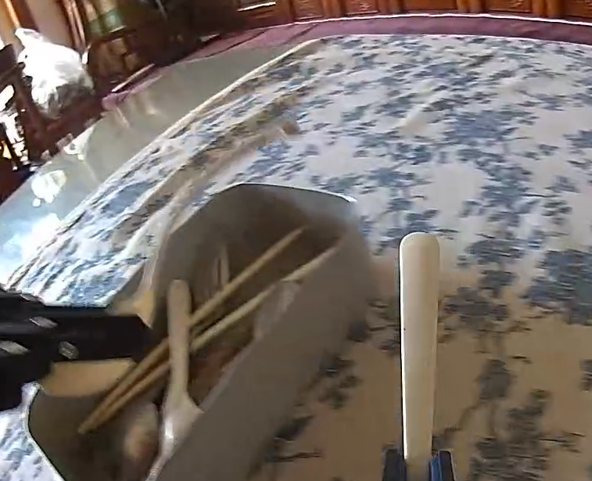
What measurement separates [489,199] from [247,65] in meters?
0.617

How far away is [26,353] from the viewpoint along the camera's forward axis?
0.126m

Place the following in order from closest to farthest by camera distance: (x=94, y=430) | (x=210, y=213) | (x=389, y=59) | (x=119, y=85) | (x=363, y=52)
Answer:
(x=94, y=430)
(x=210, y=213)
(x=389, y=59)
(x=363, y=52)
(x=119, y=85)

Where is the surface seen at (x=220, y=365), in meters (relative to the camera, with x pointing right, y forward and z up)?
(-0.046, 0.279, -0.072)

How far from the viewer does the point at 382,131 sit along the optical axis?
0.448 m

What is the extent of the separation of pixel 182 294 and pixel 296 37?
4.147 feet

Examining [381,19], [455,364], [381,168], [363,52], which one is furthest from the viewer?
[381,19]

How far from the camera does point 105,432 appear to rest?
26.9cm

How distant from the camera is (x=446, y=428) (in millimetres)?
199

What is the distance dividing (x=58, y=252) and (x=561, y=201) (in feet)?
1.632

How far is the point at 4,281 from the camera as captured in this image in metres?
0.521

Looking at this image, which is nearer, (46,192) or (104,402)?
(104,402)

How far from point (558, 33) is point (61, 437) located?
1132 millimetres

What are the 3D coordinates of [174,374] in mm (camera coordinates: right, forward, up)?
(-69, 254, -70)

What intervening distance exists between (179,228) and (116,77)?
1697 millimetres

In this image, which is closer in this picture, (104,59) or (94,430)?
(94,430)

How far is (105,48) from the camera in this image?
5.529ft

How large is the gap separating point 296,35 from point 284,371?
4.551 ft

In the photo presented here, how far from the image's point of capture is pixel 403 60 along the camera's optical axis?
602 millimetres

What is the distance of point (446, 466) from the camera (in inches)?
3.90

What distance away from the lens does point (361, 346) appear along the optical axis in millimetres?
255

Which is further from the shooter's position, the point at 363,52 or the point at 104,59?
the point at 104,59

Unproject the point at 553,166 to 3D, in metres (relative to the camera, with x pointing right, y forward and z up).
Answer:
(0.190, 0.328, 0.065)
